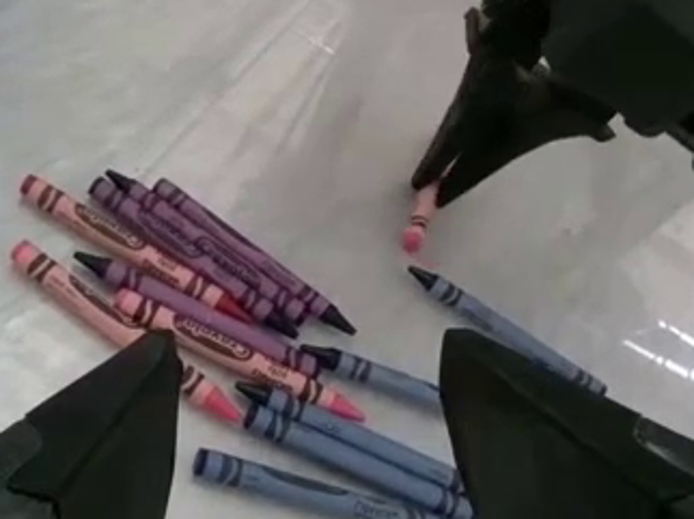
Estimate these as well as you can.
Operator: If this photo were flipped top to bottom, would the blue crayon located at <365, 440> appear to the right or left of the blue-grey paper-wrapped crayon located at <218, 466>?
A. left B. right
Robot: B
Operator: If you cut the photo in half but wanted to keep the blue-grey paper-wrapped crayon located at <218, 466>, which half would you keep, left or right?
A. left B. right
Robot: A
